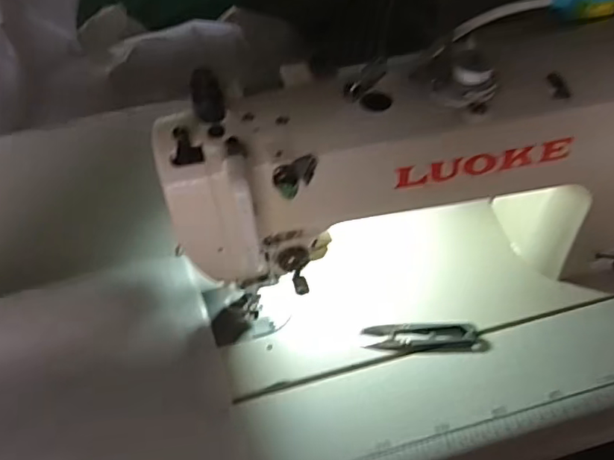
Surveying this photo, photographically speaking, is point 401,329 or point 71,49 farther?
point 71,49

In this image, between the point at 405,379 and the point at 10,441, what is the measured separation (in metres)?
0.33

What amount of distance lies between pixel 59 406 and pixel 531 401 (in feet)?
1.32

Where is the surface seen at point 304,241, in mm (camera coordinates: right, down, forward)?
(-1, 9, 418)

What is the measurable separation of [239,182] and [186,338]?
241 mm

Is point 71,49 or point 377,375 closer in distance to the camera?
point 377,375

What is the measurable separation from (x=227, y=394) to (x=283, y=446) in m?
0.07

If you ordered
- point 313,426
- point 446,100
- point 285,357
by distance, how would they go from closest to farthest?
point 446,100 → point 313,426 → point 285,357

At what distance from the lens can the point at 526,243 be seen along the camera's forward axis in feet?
1.83

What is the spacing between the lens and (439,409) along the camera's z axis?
1.577 ft

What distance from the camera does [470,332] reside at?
514 mm

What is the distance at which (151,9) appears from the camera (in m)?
2.33

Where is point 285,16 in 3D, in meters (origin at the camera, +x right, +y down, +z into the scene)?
(-0.084, -0.851, 2.293)

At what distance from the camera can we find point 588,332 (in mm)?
493

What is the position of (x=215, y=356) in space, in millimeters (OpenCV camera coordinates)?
(-80, 113, 513)

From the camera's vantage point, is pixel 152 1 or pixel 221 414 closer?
pixel 221 414

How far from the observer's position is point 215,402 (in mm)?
492

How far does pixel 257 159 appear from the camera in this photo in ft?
1.18

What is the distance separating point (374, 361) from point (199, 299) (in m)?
0.18

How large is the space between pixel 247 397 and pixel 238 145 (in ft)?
0.77

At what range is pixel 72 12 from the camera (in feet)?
4.72

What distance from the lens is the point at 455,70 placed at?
0.38m

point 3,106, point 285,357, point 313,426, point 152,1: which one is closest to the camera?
point 313,426
